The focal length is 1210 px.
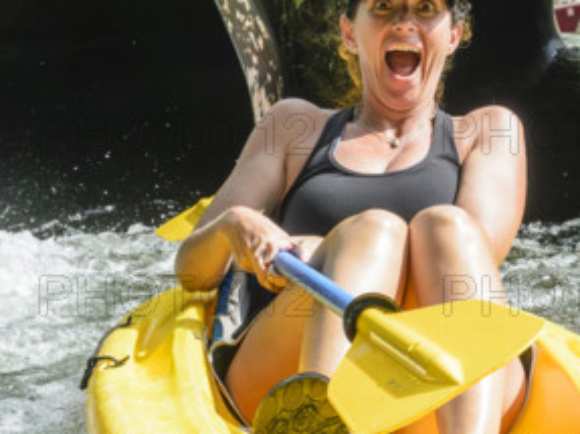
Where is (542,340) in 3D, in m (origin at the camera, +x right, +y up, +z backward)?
(0.52, -0.25, -2.51)

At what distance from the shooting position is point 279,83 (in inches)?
218

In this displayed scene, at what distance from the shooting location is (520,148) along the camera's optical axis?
273 centimetres

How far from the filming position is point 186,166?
6.85 metres

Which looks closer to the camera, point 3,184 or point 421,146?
point 421,146

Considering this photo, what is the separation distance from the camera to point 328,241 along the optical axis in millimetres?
2406

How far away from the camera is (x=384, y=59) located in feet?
9.10

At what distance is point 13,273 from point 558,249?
2.35m

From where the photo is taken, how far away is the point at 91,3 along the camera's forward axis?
7.11 meters

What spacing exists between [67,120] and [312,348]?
5.07 metres

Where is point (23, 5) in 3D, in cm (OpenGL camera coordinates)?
(-147, 117, -661)

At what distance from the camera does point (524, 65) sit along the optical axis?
8.28 m

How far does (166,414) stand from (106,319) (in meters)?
2.00

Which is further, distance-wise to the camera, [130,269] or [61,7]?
[61,7]

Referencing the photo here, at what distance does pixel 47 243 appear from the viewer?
18.1 feet

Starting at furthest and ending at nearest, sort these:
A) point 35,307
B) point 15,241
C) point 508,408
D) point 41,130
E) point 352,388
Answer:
1. point 41,130
2. point 15,241
3. point 35,307
4. point 508,408
5. point 352,388

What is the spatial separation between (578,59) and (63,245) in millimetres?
5217

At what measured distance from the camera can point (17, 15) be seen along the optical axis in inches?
260

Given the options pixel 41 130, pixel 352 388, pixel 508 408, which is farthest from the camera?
pixel 41 130

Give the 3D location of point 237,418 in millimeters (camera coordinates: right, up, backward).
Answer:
(-109, -417, -2508)

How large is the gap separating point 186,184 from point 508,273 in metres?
2.30

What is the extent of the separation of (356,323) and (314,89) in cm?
434

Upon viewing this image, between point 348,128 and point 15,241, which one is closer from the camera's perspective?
point 348,128
